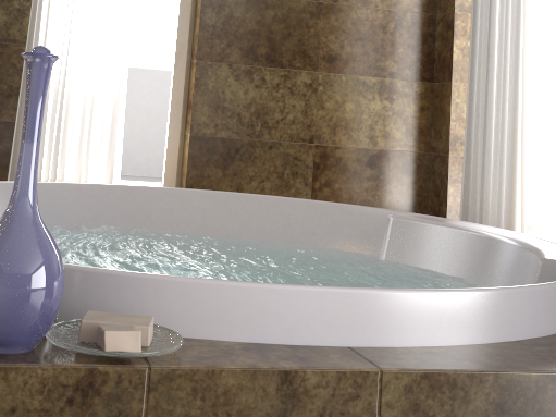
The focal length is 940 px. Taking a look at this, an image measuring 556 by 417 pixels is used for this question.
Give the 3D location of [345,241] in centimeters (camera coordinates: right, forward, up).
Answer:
(21, 309, -9)

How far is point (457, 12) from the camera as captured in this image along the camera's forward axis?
186 inches

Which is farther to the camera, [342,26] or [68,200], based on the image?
[342,26]

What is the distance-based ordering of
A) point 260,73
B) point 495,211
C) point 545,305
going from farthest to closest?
point 260,73 → point 495,211 → point 545,305

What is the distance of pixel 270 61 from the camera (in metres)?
4.67

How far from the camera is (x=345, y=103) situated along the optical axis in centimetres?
481

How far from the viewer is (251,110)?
4.67m

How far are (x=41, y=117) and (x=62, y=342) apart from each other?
30cm

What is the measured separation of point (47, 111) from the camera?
14.2 feet

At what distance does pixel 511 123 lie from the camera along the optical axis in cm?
412

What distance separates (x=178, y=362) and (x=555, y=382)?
57cm

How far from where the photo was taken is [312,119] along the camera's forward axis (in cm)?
477

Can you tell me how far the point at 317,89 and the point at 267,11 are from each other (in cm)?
47

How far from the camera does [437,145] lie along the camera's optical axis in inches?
193

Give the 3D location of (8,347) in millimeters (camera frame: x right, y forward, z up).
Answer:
(-358, 1325, -178)

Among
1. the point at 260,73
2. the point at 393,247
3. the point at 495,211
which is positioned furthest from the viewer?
the point at 260,73

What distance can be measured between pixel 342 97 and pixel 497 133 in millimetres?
876

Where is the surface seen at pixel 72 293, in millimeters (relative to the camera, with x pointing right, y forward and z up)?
(-320, 1535, -127)

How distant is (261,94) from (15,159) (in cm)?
122

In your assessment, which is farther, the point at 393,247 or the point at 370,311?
the point at 393,247

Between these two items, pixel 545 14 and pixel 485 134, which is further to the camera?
pixel 545 14

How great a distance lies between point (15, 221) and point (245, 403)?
398 mm

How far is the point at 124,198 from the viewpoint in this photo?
3.14m
